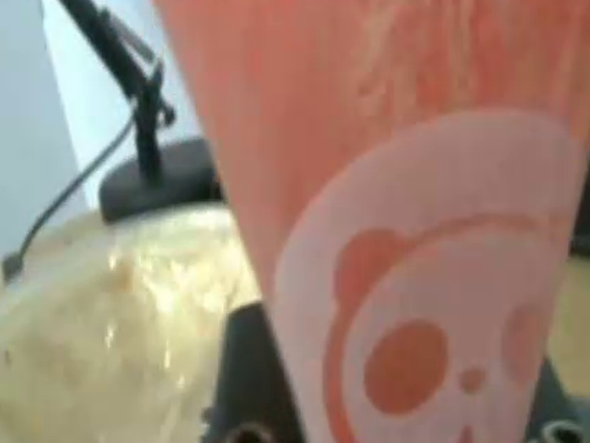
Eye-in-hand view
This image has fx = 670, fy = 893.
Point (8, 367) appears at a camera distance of 26.3 centimeters.
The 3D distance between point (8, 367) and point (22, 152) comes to 84.0 centimeters.
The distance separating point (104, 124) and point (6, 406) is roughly 80.8 centimeters.
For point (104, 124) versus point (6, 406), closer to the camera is point (6, 406).
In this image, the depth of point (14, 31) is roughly 101.9 centimeters.
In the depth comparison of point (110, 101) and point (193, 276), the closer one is point (193, 276).
